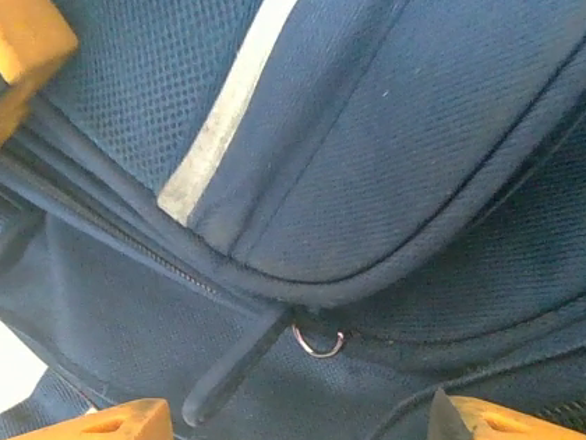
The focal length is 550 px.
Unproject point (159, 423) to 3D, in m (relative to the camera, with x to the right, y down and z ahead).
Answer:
(-0.021, 0.033, 0.087)

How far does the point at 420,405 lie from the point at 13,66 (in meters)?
0.099

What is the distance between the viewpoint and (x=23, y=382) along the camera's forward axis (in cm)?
20.6

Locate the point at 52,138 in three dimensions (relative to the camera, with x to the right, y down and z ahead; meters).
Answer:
(-0.049, -0.017, 0.113)

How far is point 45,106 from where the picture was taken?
11.1 cm

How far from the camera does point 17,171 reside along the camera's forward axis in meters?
0.123

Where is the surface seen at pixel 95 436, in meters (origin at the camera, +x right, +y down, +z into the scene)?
(-0.028, 0.030, 0.076)

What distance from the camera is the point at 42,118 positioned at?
0.112 m

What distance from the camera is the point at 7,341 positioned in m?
0.211

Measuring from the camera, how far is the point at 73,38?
109mm

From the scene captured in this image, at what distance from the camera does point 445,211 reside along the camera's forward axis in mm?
84

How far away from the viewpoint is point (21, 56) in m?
0.100

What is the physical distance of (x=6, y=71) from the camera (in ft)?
0.325
